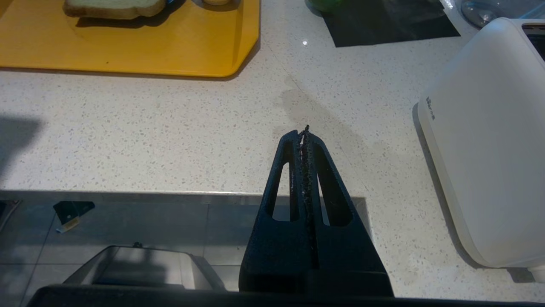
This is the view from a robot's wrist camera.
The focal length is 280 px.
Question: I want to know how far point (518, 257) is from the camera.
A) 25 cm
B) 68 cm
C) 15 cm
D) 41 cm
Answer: A

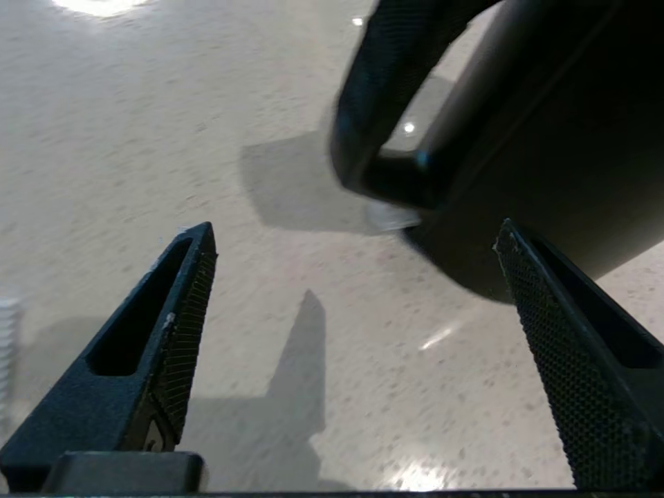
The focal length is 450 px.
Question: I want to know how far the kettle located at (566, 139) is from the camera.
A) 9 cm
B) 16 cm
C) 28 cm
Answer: B

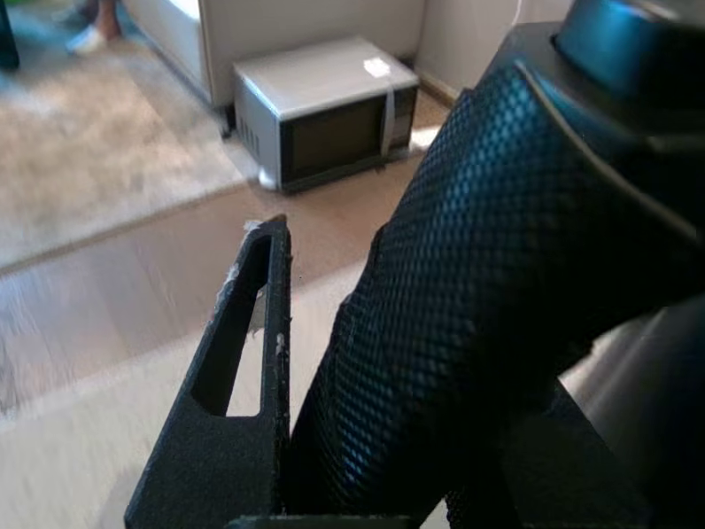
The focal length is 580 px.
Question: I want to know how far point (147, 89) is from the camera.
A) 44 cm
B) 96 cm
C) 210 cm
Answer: C

